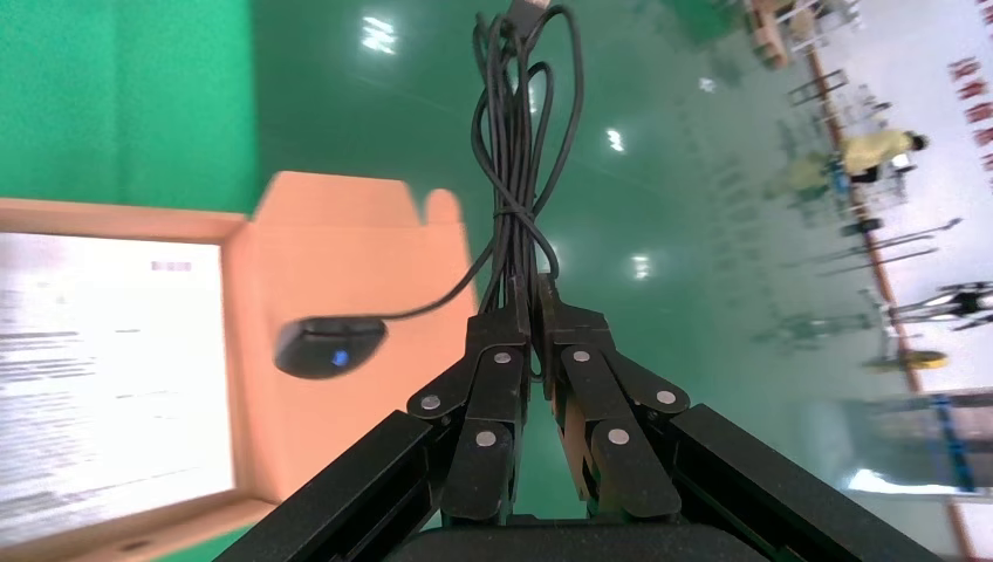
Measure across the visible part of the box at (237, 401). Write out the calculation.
True span ≈ 24.8 cm
Edges: (237, 214), (237, 528)
Span in the image = 528 - 214 = 314 px
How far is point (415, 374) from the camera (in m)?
0.538
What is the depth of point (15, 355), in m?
0.346
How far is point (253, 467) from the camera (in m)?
0.433
